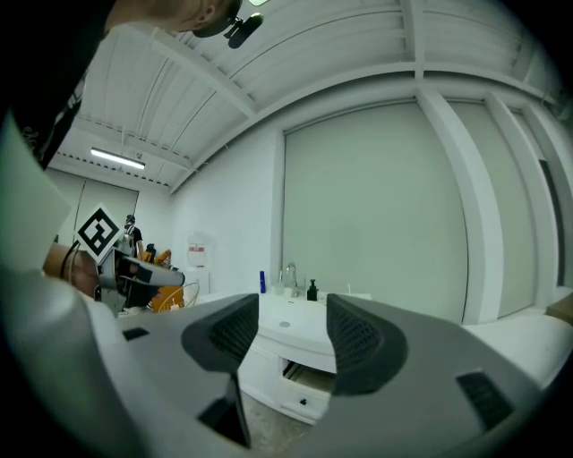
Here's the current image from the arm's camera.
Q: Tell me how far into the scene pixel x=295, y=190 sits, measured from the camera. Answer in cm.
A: 130 centimetres
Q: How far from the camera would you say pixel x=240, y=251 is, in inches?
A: 52 inches
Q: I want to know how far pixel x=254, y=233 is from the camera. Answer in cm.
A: 125 centimetres
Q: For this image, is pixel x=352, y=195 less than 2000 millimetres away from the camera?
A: yep
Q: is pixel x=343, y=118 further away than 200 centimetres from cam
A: nope
